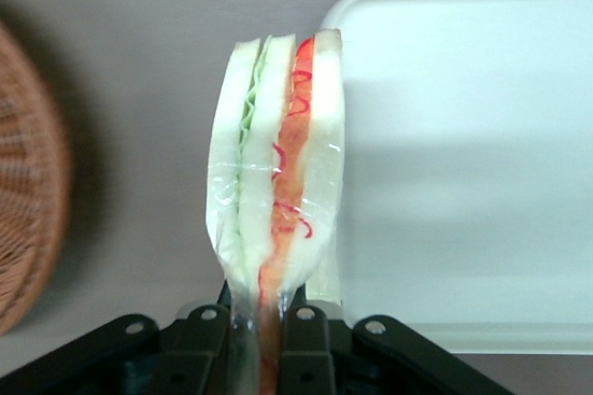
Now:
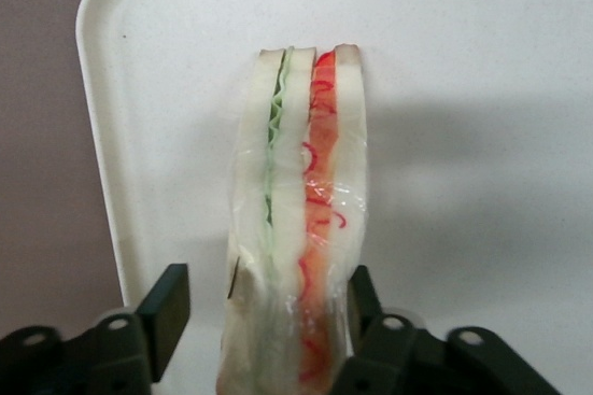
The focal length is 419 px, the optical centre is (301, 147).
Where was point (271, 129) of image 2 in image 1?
moved
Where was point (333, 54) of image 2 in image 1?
moved
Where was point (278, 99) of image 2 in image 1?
moved
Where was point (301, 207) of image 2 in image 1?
moved
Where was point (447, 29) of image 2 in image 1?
[571, 43]
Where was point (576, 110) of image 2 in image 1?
out of view
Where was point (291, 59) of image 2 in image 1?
moved
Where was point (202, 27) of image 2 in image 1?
[401, 35]
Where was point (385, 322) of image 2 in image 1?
on the gripper
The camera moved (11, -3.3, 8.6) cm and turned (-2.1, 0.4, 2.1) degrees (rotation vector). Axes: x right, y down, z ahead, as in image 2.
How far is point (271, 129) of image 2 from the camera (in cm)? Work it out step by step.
In image 1: it moved, so can't triangulate
Depth: about 15.7 cm
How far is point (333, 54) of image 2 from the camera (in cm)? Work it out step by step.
In image 1: it moved, so can't triangulate
Depth: about 18.7 cm
